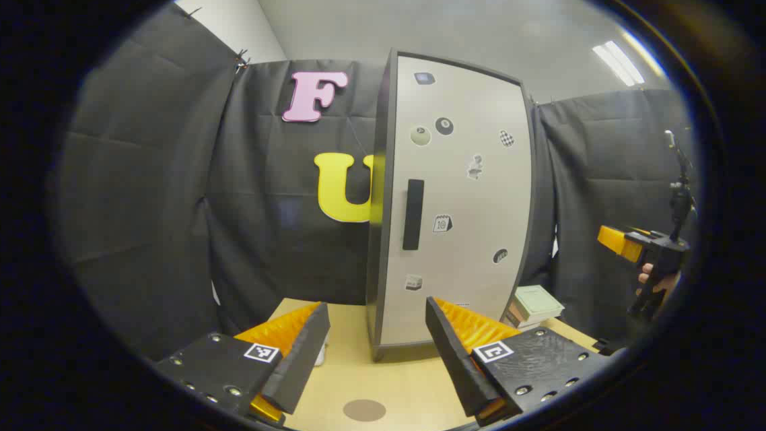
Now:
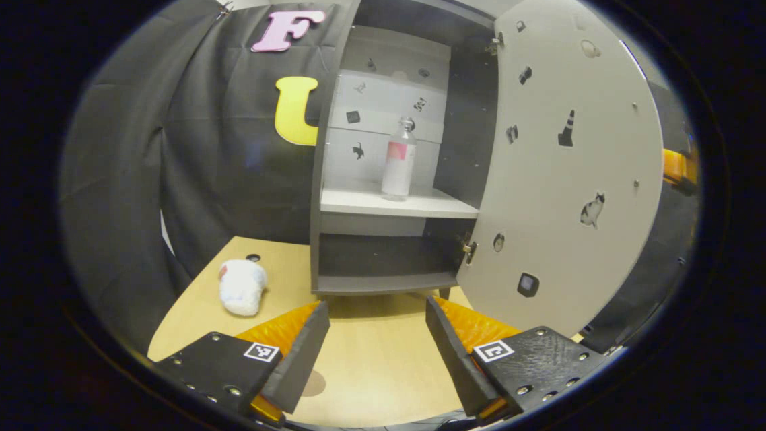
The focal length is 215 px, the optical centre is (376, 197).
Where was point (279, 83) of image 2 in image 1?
[317, 160]
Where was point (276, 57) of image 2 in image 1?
[309, 128]
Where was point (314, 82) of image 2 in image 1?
[350, 158]
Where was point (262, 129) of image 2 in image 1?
[307, 207]
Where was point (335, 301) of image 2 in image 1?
[388, 355]
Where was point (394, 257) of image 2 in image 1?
hidden
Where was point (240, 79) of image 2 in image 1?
[277, 154]
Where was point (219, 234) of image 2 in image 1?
[270, 296]
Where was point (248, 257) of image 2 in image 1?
hidden
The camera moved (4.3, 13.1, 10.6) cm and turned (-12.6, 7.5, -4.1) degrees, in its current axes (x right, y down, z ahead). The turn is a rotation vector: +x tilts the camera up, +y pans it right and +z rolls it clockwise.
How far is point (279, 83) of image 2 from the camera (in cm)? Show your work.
In image 1: (317, 160)
Lens distortion: too large to triangulate
Depth by eye ≈ 70.2 cm
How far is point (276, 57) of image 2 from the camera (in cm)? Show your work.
In image 1: (309, 128)
Lens distortion: too large to triangulate
Depth by eye ≈ 66.7 cm
